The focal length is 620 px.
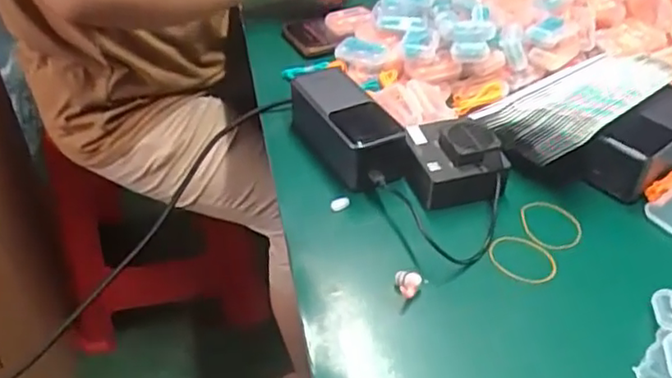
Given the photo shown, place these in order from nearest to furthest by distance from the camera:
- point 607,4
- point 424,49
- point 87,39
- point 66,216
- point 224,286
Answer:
1. point 424,49
2. point 607,4
3. point 87,39
4. point 224,286
5. point 66,216

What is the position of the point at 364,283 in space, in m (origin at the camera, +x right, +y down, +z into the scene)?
(0.021, 0.069, 0.450)

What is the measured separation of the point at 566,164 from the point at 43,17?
70.7cm

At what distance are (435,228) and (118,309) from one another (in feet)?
2.958

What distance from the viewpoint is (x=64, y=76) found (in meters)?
0.878

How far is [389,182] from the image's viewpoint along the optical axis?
20.75 inches

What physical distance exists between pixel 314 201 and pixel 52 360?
0.948m

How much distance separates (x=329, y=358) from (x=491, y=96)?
32.5 cm

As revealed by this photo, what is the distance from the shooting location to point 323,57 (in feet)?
2.222

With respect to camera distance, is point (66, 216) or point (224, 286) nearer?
point (224, 286)

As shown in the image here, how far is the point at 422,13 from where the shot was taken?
26.35 inches

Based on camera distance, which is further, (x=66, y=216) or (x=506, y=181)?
(x=66, y=216)

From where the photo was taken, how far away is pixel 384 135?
505 millimetres

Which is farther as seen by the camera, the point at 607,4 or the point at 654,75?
the point at 607,4

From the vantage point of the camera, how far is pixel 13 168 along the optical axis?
132.1 cm

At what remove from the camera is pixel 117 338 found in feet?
4.013

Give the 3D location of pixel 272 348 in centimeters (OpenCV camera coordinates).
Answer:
(-12.2, 30.4, 118.3)

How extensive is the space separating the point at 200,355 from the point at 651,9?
3.146ft

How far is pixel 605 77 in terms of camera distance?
0.563 m

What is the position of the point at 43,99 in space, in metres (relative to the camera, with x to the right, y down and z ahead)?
(-0.427, -0.132, 0.906)

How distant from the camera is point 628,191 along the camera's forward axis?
52.1cm

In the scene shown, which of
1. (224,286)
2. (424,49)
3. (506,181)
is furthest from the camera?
(224,286)

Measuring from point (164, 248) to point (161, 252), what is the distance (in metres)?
0.013
